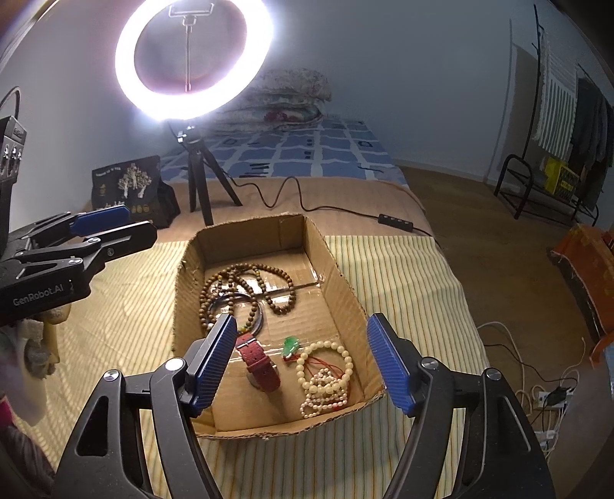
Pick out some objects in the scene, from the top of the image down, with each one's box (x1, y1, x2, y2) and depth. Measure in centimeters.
- black bag: [91, 156, 180, 229], 38.8 cm
- black inline remote: [378, 213, 414, 233], 40.5 cm
- cardboard box: [173, 215, 384, 438], 28.6 cm
- brown bead necklace: [199, 263, 296, 334], 29.6 cm
- red watch: [236, 333, 281, 393], 17.6 cm
- green jade pendant: [282, 336, 300, 360], 24.2 cm

